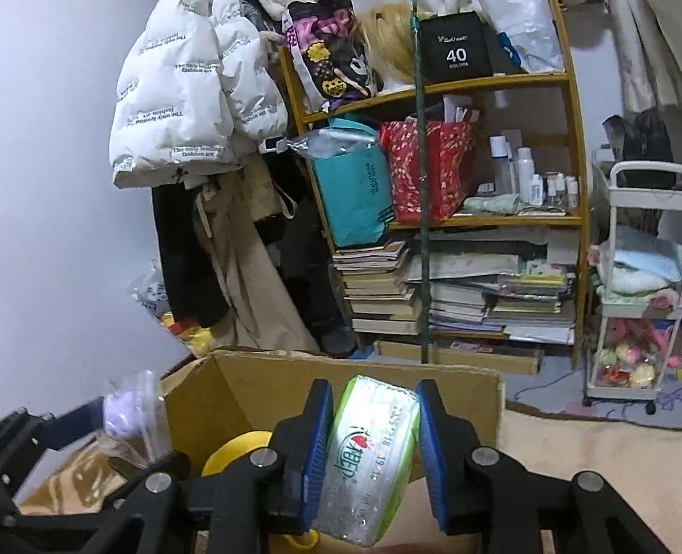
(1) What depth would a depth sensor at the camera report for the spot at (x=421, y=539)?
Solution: about 14.0 cm
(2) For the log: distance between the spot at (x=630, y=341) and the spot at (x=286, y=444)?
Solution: about 96.3 cm
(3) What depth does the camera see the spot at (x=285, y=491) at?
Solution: about 6.5 cm
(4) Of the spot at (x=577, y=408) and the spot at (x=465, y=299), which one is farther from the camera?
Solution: the spot at (x=465, y=299)
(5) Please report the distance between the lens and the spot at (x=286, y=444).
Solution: about 8.1 cm
